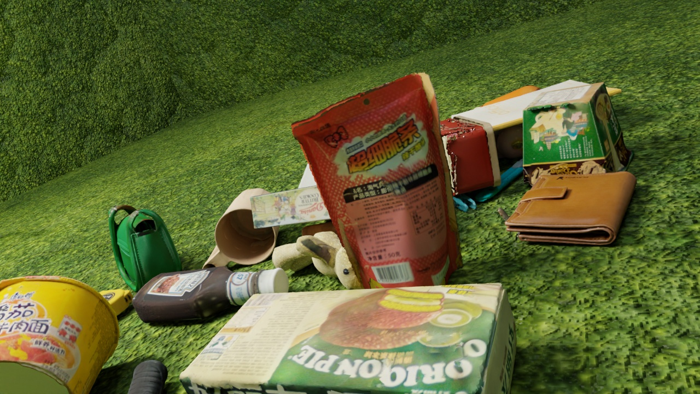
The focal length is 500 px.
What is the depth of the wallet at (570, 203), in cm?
54.5
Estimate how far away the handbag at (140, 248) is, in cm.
74.1
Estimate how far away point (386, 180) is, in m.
0.433
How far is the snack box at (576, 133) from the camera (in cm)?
63.1
